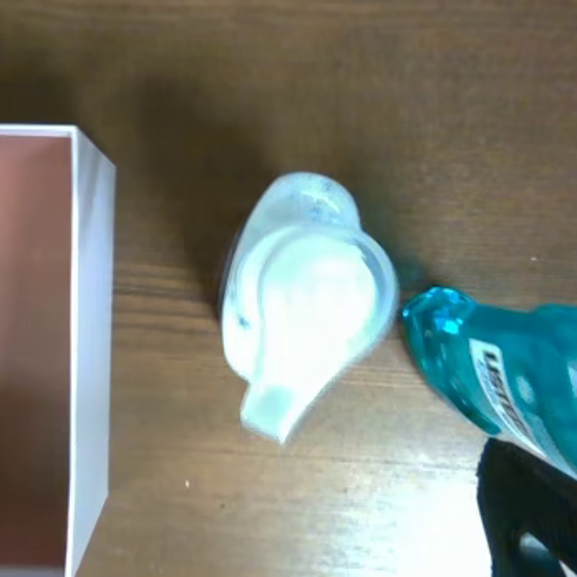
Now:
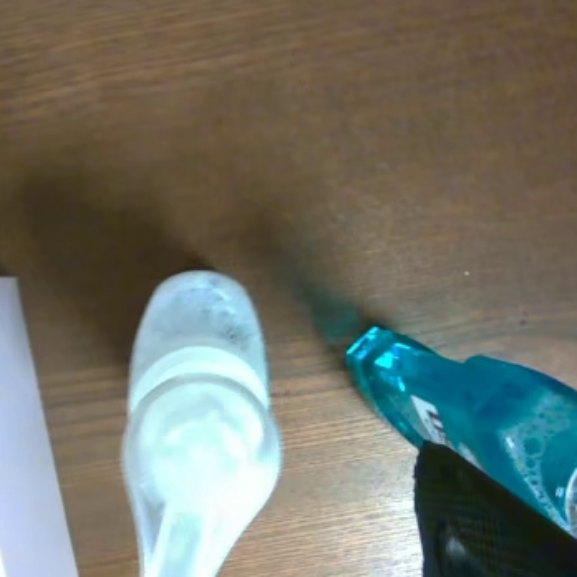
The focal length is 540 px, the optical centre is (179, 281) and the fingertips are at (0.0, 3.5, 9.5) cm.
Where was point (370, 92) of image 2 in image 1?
[487, 67]
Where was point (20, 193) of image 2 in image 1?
[138, 88]
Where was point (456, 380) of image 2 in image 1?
[526, 321]
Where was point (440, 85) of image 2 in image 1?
[555, 76]
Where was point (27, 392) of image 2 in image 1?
[106, 270]
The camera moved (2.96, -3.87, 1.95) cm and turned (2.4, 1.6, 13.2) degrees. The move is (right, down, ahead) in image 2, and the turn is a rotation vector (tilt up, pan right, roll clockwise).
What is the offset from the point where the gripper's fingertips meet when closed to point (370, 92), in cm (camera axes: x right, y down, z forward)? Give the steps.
Same point in image 1: (487, 67)
Lens distortion: small
Corrected for the turn = (487, 67) rotated by (-2.4, -1.6, -13.2) degrees = (410, 35)
Parallax in y = 35 − 92 = -57 px
Pixels from centre = 35 − 281 = -246 px
Depth = (focal length × move down − pixels from centre × move ahead) ÷ parallax = (540 × (-3.87) − (-246) × 1.95) ÷ (-57) = (-2089.8 − (-479.7)) ÷ (-57) = -1610.1 ÷ (-57) = 28.2 cm
Right of the camera ≈ 10.1 cm
Down from the camera ≈ -10.0 cm
Offset = (right, down, depth) − fingertips = (10.1, -10.0, 28.2) − (0.0, 3.5, 9.5) = (10.1, -13.5, 18.7) cm
Between the fingers? no
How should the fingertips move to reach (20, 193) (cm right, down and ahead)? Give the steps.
Same point in image 1: (138, 88)
Lens distortion: small
Corrected for the turn = (138, 88) rotated by (-2.4, -1.6, -13.2) degrees = (84, 128)
Parallax in y = 128 − 193 = -65 px
Pixels from centre = 128 − 281 = -153 px
Depth = (focal length × move down − pixels from centre × move ahead) ÷ parallax = (540 × (-3.87) − (-153) × 1.95) ÷ (-65) = (-2089.8 − (-298.35)) ÷ (-65) = -1791.45 ÷ (-65) = 27.6 cm
Right of the camera = (x − centre x) × depth ÷ focal length = (20 − 179) × 27.6 ÷ 540 = -8.1 cm
Down from the camera = (y − centre y) × depth ÷ focal length = (193 − 281) × 27.6 ÷ 540 = -4.5 cm
Offset = (right, down, depth) − fingertips = (-8.1, -4.5, 27.6) − (0.0, 3.5, 9.5) = (-8.1, -8.0, 18.1) cm
Between the fingers? no
